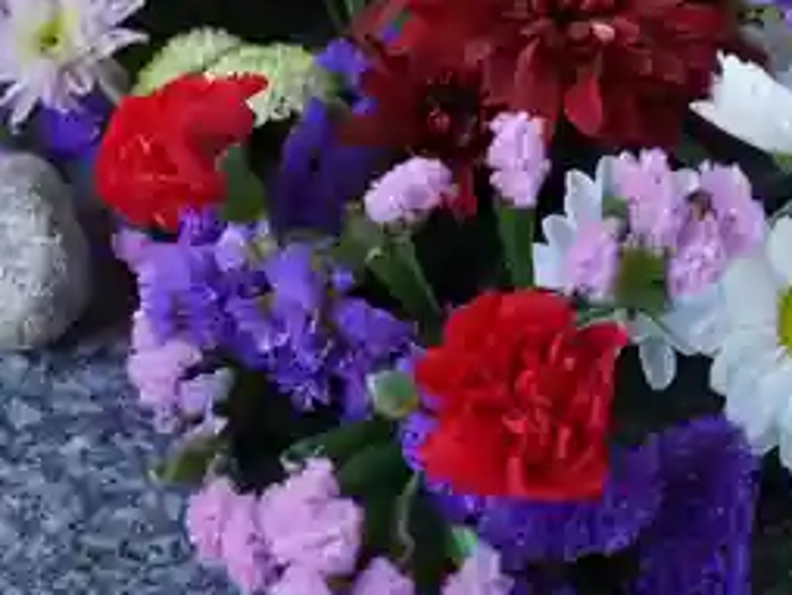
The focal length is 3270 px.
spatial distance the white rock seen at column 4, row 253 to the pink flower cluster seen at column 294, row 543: 14.2 cm
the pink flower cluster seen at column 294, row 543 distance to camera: 71.1 cm
